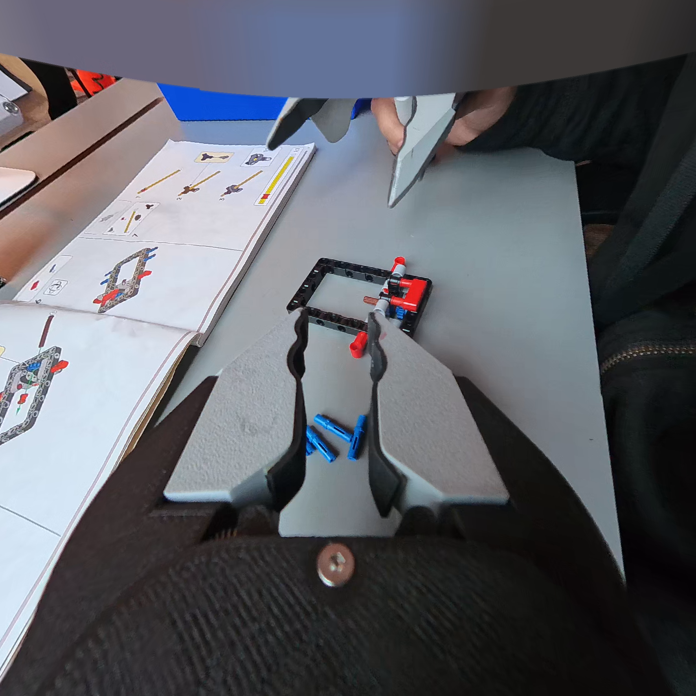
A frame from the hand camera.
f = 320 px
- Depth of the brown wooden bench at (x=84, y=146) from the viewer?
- 43.3 centimetres
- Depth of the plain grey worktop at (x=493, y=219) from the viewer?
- 25.8 centimetres
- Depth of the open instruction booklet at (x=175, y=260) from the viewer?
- 26.4 centimetres
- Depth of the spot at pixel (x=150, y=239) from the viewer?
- 28.4 centimetres
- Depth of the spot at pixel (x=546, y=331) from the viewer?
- 19.9 centimetres
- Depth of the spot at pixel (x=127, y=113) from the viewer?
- 48.4 centimetres
